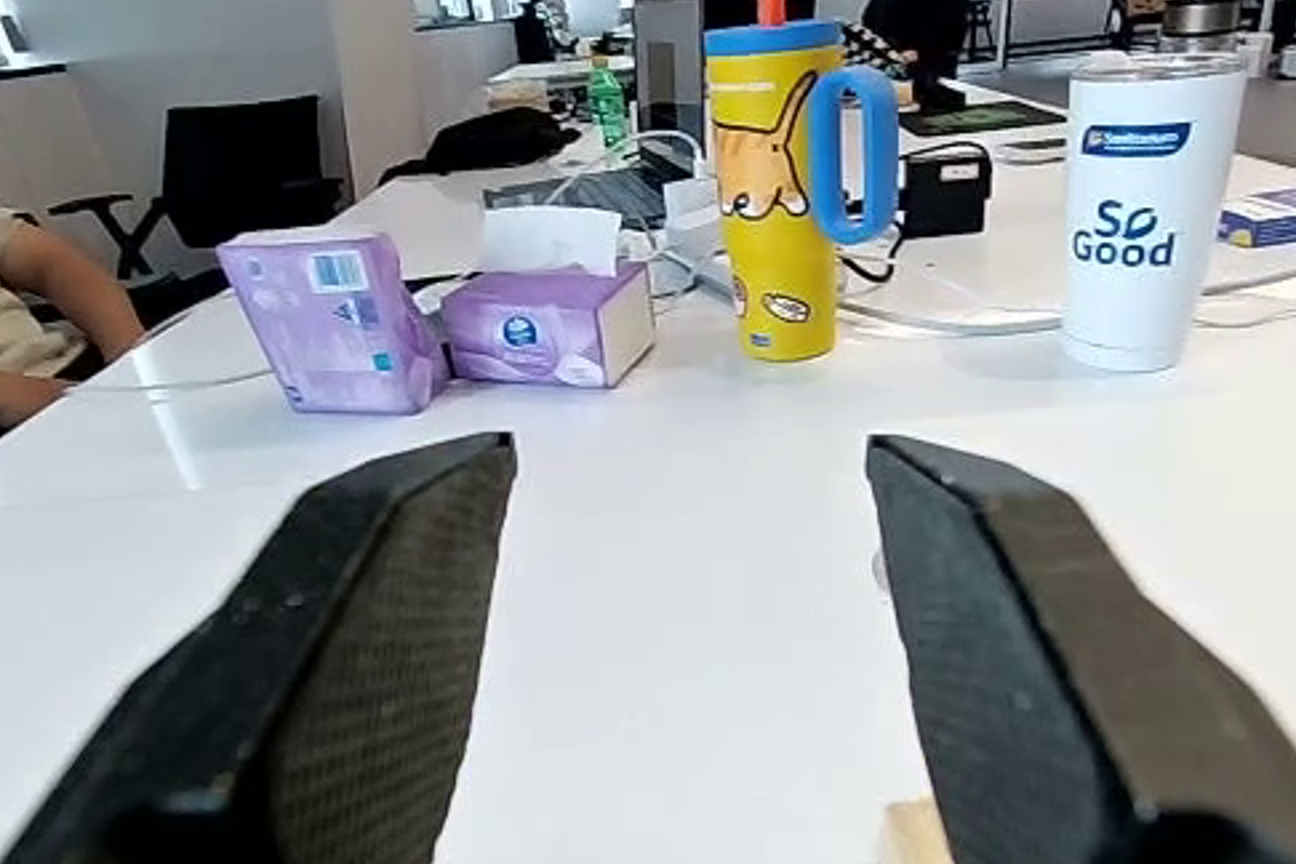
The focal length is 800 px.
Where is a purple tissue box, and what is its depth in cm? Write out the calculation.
Position in the image: (340, 329)
Edge pixels: (297, 231), (378, 411)
Size in pixels = √((378 - 297)² + (411 - 231)²) = 197 px
Actual size ≈ 12.2 cm
Depth = focal length · actual size / size in pixels = 800 · 12.2 / 197 = 49.5 cm
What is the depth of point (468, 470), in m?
0.084
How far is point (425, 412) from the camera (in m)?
0.538
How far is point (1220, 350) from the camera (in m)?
0.499
